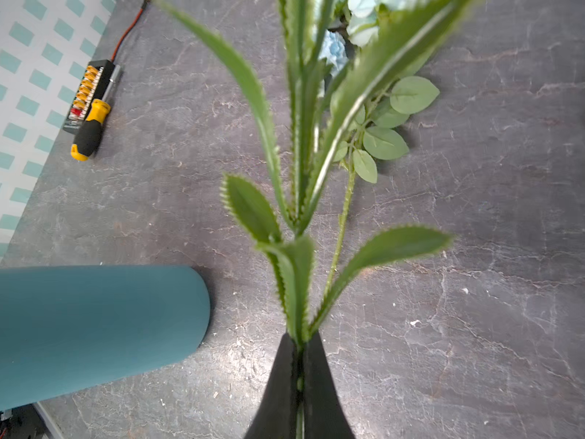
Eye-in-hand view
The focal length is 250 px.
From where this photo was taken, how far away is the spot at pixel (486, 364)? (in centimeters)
18.7 centimetres
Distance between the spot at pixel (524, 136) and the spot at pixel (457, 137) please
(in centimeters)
4.9 centimetres
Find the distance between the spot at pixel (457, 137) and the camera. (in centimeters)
22.4 centimetres
